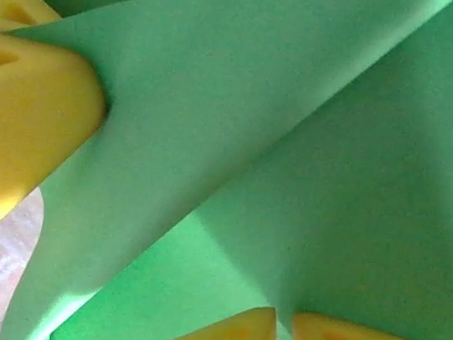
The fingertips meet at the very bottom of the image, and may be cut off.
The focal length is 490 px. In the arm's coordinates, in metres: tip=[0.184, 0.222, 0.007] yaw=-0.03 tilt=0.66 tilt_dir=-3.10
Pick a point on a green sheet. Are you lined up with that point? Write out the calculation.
Green sheet: pixel (299, 161)
Where the gripper would land if lowered vertically: (295, 332)
Gap right in the picture ≈ 0.002 m
Gap up in the picture ≈ 0.039 m
Picture right, in the arm's axes = (cos(yaw), sin(yaw)) = (cos(-0.03), sin(-0.03)) = (1.000, -0.030)
Picture up, in the arm's axes = (-sin(yaw), cos(yaw)) = (0.030, 1.000)
Move = gap right * picture right + gap up * picture up = 0.002 * (1.000, -0.030) + 0.039 * (0.030, 1.000) = (0.003, 0.039) m
Target = tip + move = (0.184, 0.222) + (0.003, 0.039) = (0.187, 0.261) m
Distance to move = sqrt(0.003^2 + 0.039^2) = 0.039 m
Lined up (within 0.02 m)? 0.039 >= 0.02, so no
